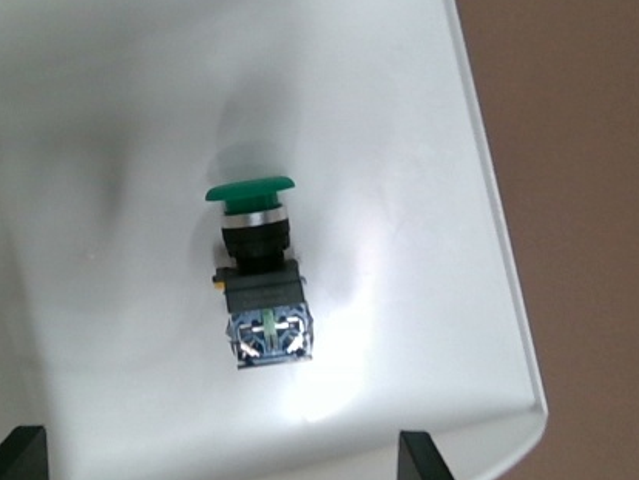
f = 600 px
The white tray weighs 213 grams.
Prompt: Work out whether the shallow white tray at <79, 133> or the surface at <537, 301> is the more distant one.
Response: The surface at <537, 301>.

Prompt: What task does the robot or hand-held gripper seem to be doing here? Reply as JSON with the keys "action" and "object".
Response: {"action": "reaching to pick up", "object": "push button switch"}

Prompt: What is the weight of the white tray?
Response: The white tray weighs 213 grams.

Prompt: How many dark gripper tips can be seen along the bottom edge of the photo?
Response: Two gripper tips

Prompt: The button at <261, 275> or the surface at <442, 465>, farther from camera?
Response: The button at <261, 275>.

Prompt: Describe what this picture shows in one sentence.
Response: A push button switch with a green mushroom-shaped cap and a black body lies in a white tray on a brown surface, with two dark gripper tips at the bottom edge.

